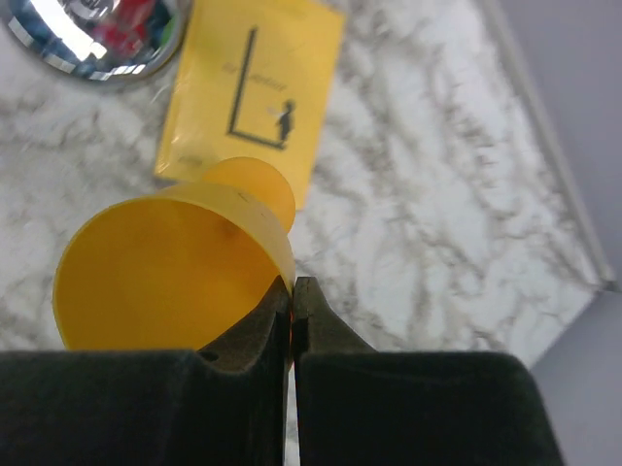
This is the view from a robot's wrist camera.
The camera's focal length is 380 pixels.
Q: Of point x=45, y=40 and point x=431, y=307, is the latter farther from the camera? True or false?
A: true
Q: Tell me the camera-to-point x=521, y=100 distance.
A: 0.525 m
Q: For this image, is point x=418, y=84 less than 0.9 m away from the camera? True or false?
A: true
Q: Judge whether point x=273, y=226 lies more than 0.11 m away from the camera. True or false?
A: true
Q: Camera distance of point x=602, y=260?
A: 0.610 m
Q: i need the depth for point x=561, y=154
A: 0.558 m
